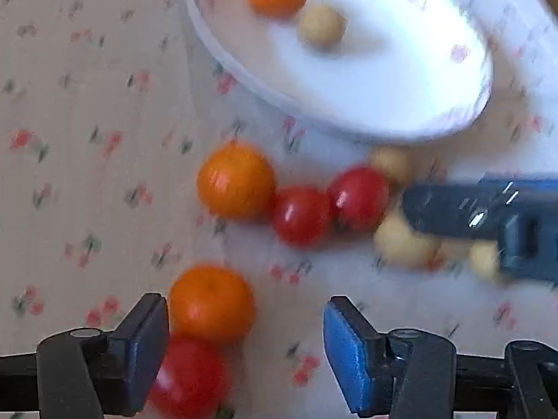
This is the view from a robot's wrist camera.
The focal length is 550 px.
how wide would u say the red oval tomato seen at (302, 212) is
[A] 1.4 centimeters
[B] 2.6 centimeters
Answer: [B] 2.6 centimeters
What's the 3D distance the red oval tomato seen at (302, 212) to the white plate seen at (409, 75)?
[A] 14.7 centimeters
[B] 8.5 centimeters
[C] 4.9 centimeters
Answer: [A] 14.7 centimeters
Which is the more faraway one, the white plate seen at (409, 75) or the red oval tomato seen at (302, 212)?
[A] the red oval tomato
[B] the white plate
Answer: [B] the white plate
